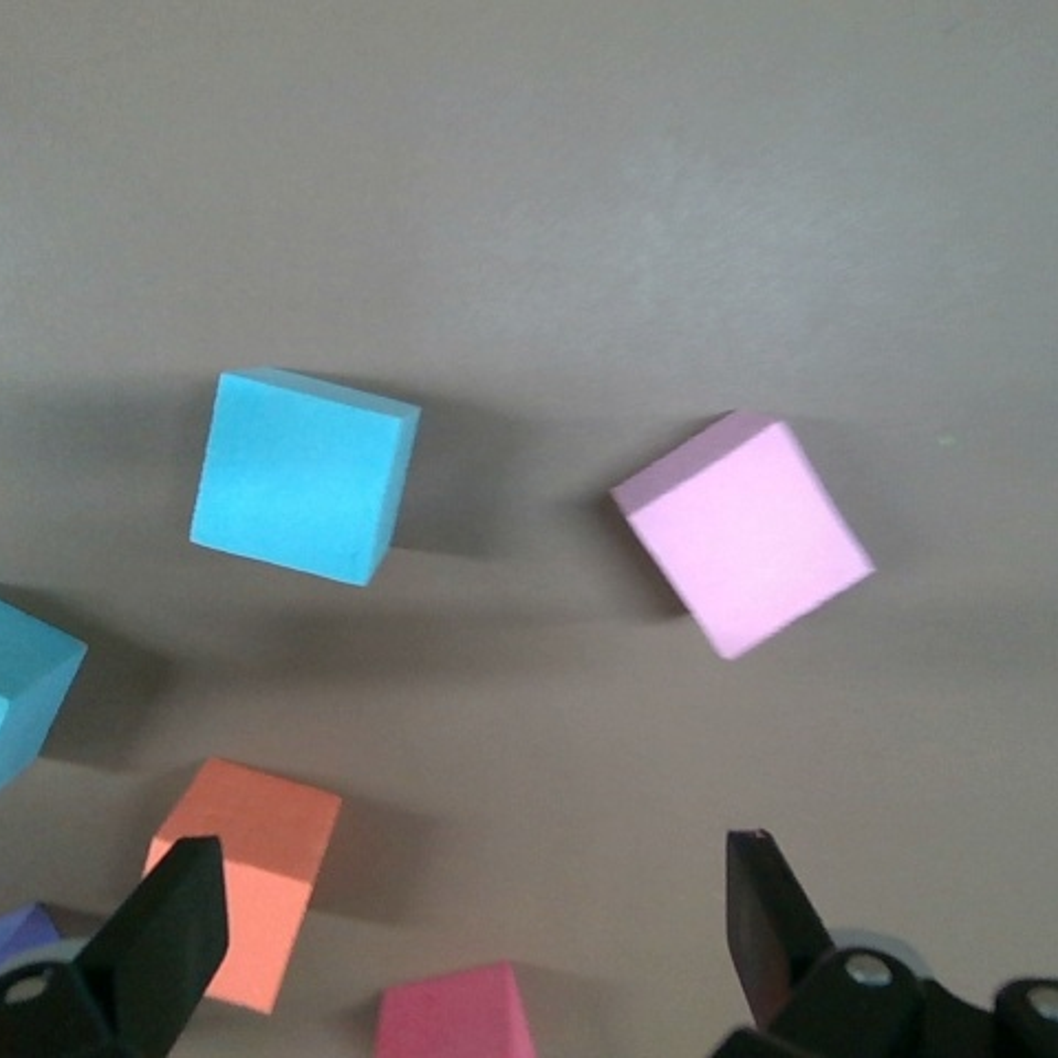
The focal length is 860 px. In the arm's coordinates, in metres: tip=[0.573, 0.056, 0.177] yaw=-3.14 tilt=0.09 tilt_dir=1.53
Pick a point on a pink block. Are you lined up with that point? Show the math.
Pink block: pixel (743, 534)
Spot straight below the gripper: (504, 586)
Offset right in the picture: about 0.081 m
Offset up in the picture: about 0.033 m
Picture right, in the arm's axes = (cos(yaw), sin(yaw)) = (cos(-3.14), sin(-3.14)) = (-1.000, -0.002)
Picture up, in the arm's axes = (-sin(yaw), cos(yaw)) = (0.002, -1.000)
Move = offset right * picture right + offset up * picture up = 0.081 * (-1.000, -0.002) + 0.033 * (0.002, -1.000) = (-0.081, -0.033) m
New position = tip + move = (0.573, 0.056) + (-0.081, -0.033) = (0.492, 0.023) m
Length of the move = sqrt((-0.081)^2 + (-0.033)^2) = 0.087 m
Lined up (within 0.02 m)? 0.087 >= 0.02, so no
